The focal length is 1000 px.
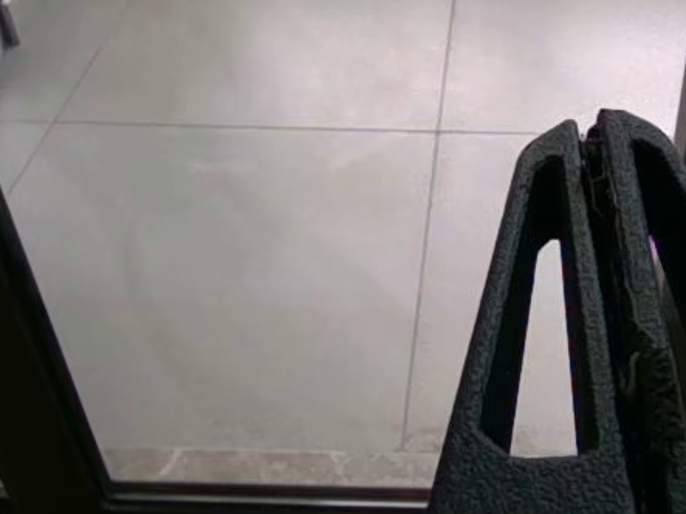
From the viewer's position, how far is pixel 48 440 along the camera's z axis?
893 millimetres

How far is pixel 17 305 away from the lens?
2.580ft

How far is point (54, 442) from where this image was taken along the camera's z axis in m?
0.896

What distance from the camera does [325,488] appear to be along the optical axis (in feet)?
3.166
